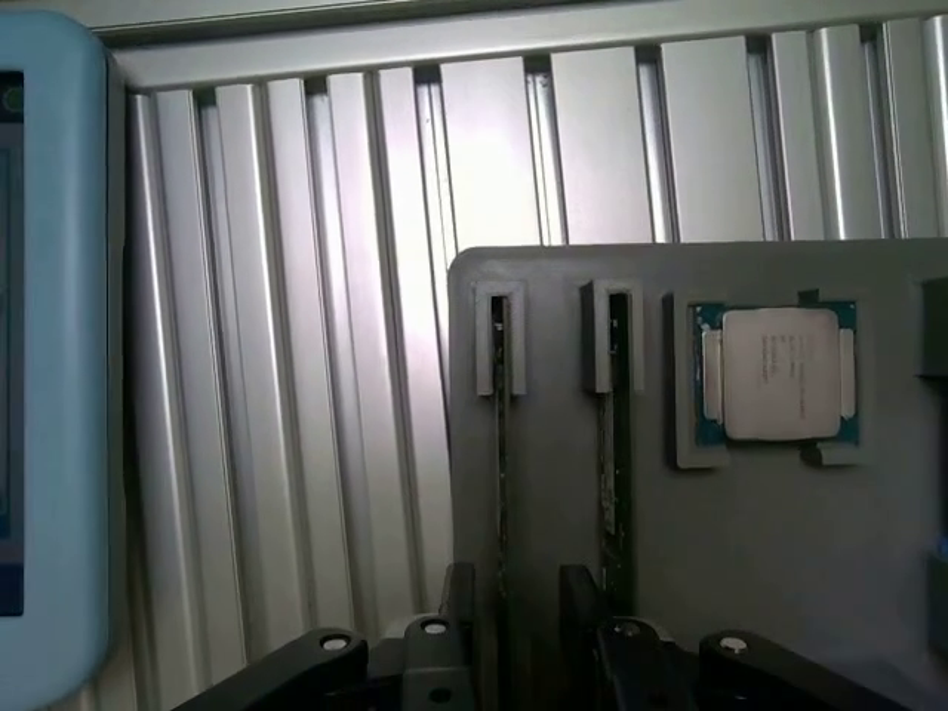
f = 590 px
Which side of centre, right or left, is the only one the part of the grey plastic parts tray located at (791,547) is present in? right
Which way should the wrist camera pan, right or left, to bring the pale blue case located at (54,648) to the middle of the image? left
